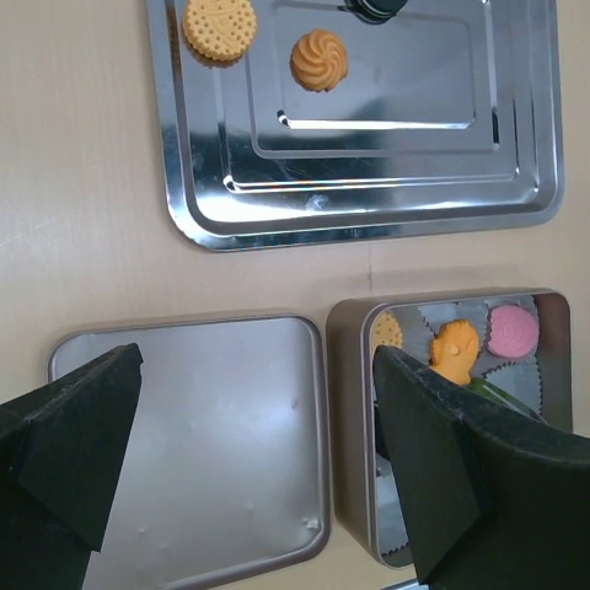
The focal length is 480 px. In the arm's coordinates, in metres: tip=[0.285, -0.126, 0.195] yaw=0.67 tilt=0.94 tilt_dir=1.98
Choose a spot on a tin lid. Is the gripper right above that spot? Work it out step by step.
Tin lid: at (224, 429)
Spot straight below the gripper: (175, 328)
Gap right in the image: about 0.034 m
Gap up in the image: about -0.072 m
Image right, in the arm's axes = (cos(yaw), sin(yaw)) = (cos(0.67), sin(0.67)) = (0.784, 0.621)
Image up, in the arm's axes = (-sin(yaw), cos(yaw)) = (-0.621, 0.784)
Move = gap right * image right + gap up * image up = 0.034 * (0.784, 0.621) + (-0.072) * (-0.621, 0.784) = (0.071, -0.035) m
Target = tip + move = (0.285, -0.126) + (0.071, -0.035) = (0.356, -0.161) m
Length of the move = sqrt(0.071^2 + (-0.035)^2) = 0.079 m
Lined up (within 0.02 m)? 0.079 >= 0.02, so no
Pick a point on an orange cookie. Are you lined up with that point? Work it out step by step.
Orange cookie: at (452, 348)
Spot straight below the gripper: (175, 328)
Gap right in the image: about 0.196 m
Gap up in the image: about -0.017 m
Image right, in the arm's axes = (cos(yaw), sin(yaw)) = (cos(0.67), sin(0.67)) = (0.784, 0.621)
Image up, in the arm's axes = (-sin(yaw), cos(yaw)) = (-0.621, 0.784)
Move = gap right * image right + gap up * image up = 0.196 * (0.784, 0.621) + (-0.017) * (-0.621, 0.784) = (0.164, 0.108) m
Target = tip + move = (0.285, -0.126) + (0.164, 0.108) = (0.449, -0.018) m
Length of the move = sqrt(0.164^2 + 0.108^2) = 0.196 m
Lined up (within 0.02 m)? 0.196 >= 0.02, so no
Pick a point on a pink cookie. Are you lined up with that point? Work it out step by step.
Pink cookie: at (514, 330)
Spot straight below the gripper: (175, 328)
Gap right in the image: about 0.268 m
Gap up in the image: about -0.006 m
Image right, in the arm's axes = (cos(yaw), sin(yaw)) = (cos(0.67), sin(0.67)) = (0.784, 0.621)
Image up, in the arm's axes = (-sin(yaw), cos(yaw)) = (-0.621, 0.784)
Move = gap right * image right + gap up * image up = 0.268 * (0.784, 0.621) + (-0.006) * (-0.621, 0.784) = (0.214, 0.162) m
Target = tip + move = (0.285, -0.126) + (0.214, 0.162) = (0.499, 0.036) m
Length of the move = sqrt(0.214^2 + 0.162^2) = 0.268 m
Lined up (within 0.02 m)? 0.268 >= 0.02, so no
